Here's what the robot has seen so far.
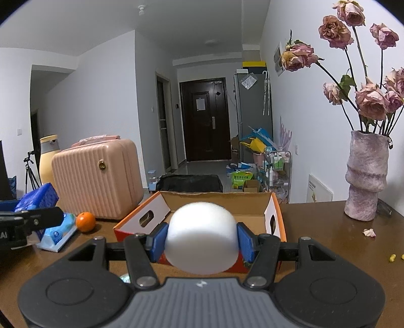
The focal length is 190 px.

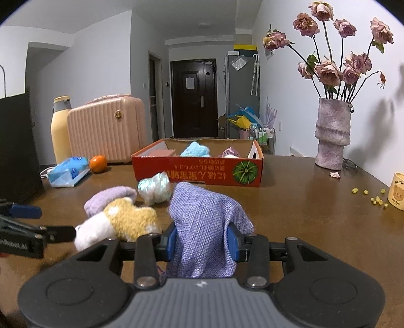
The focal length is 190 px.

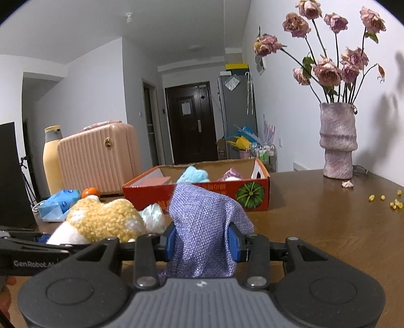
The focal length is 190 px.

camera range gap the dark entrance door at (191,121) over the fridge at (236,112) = 1.803 metres
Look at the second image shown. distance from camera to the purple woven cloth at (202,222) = 0.128 metres
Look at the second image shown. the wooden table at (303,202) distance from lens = 0.361 metres
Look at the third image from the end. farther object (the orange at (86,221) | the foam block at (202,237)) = The orange
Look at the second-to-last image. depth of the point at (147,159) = 0.451 metres
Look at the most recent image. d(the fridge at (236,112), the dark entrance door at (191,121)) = 2.039 metres
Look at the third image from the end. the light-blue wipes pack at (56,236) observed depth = 0.362 metres
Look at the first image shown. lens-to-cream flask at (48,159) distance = 0.527 metres
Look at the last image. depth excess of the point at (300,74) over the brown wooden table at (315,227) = 0.210 metres
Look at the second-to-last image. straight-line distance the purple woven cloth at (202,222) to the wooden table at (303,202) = 0.319 metres
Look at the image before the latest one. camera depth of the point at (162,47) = 3.560 metres
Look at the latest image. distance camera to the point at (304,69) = 0.394 metres
